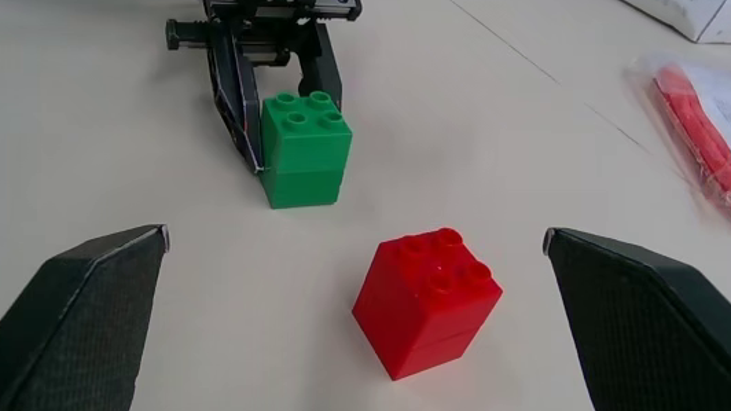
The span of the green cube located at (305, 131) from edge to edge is thirty-five millimetres.
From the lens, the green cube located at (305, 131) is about two hundred twenty millimetres away.
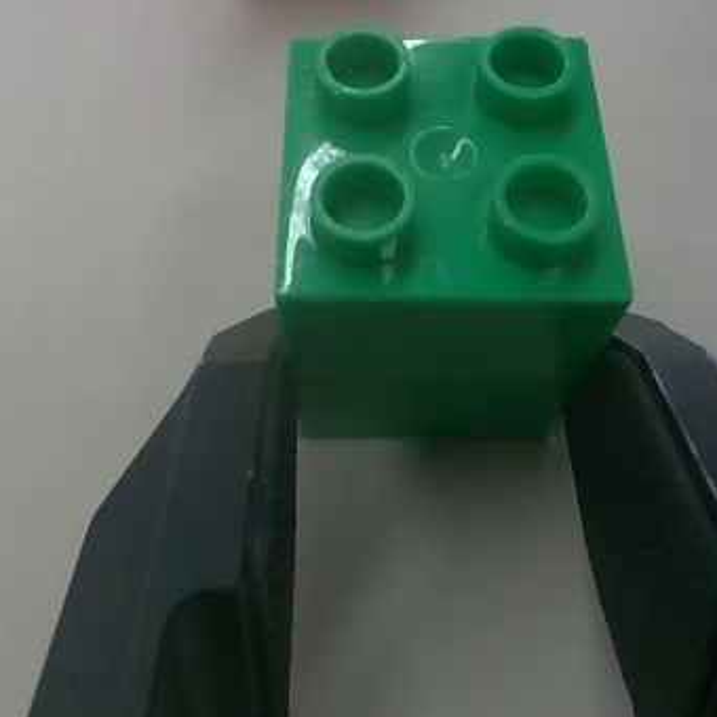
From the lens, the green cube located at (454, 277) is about seventy-five millimetres away.
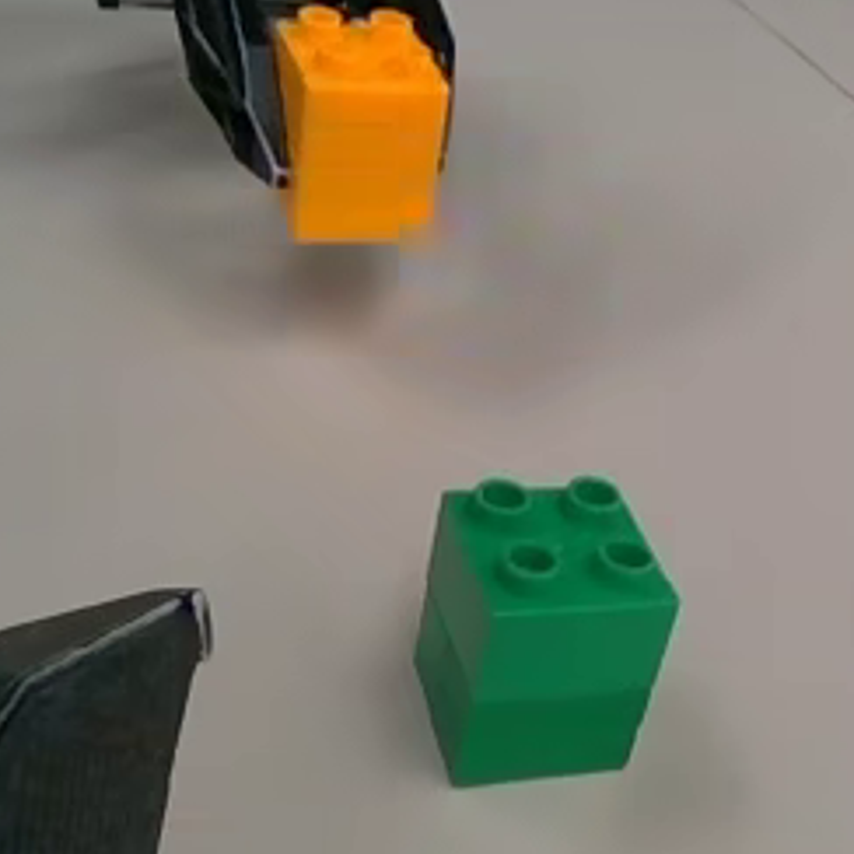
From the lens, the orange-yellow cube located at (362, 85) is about two hundred seventy-eight millimetres away.
